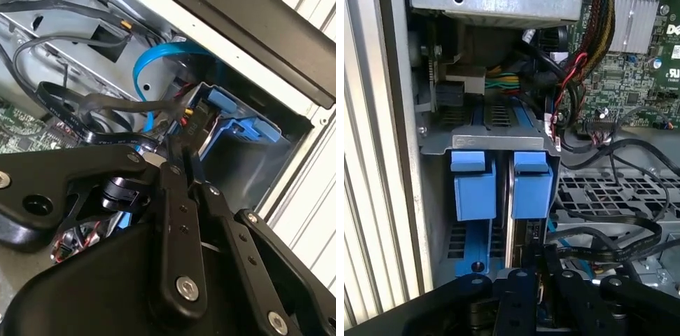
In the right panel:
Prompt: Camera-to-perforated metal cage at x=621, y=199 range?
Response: 27.6 cm.

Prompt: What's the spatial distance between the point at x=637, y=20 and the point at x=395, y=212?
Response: 24.9 cm.

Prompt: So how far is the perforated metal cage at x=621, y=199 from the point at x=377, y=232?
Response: 22.6 cm.

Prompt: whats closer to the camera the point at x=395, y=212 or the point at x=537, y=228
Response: The point at x=395, y=212.

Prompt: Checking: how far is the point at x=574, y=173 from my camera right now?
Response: 31.3 cm.

